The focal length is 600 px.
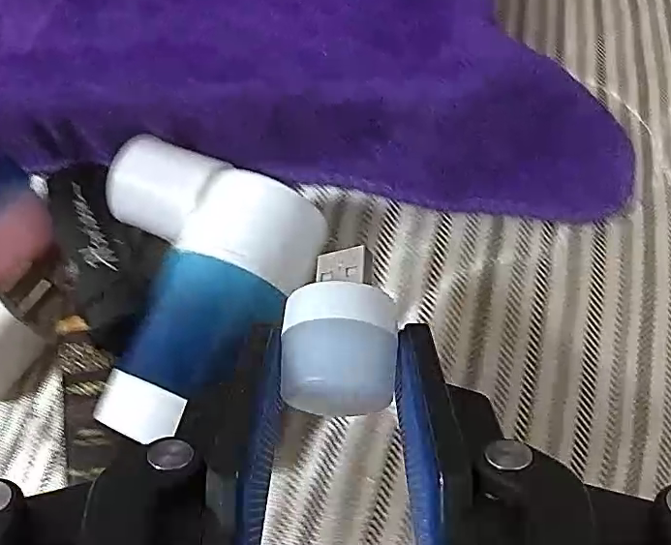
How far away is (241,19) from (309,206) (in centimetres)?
11.3

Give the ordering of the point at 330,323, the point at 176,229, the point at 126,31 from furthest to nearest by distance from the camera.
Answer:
the point at 126,31, the point at 176,229, the point at 330,323

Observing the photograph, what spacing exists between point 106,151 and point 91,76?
59 mm

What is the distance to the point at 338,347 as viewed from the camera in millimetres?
110

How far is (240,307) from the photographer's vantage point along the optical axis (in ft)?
0.471

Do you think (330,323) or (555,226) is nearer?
(330,323)

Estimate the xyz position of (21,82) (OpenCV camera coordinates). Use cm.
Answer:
(-14.4, -8.2, 23.5)

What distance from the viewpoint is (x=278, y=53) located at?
21.3 cm

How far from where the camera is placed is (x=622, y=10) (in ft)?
0.671

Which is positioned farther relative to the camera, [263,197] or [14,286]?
[14,286]

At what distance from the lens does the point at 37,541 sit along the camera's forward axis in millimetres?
67

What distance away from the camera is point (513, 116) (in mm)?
152

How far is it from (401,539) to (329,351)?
0.208 ft

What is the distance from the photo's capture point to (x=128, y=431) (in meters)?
0.130

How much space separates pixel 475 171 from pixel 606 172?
0.042 m

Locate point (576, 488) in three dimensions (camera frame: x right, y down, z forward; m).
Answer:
(0.031, 0.029, 0.071)

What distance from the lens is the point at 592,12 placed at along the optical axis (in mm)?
206

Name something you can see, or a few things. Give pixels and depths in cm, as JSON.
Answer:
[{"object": "small pale-blue jar", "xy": [339, 347], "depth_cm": 11.0}]
